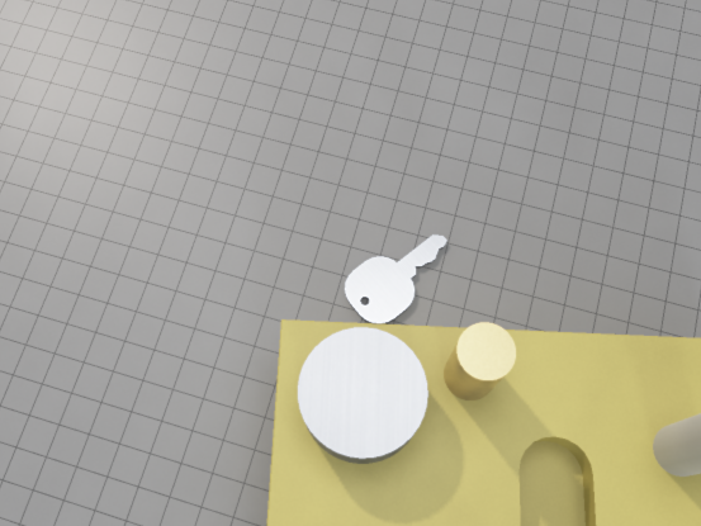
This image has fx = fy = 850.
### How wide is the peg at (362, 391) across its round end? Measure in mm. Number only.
43

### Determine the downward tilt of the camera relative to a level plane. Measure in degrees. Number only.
72

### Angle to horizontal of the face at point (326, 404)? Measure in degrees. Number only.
0

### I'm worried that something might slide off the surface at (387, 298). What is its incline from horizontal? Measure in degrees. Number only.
0

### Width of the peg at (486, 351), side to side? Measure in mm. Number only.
18

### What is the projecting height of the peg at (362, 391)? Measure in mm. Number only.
22

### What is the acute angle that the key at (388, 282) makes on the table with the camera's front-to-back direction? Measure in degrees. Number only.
51

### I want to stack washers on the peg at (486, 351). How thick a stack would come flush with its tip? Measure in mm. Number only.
41

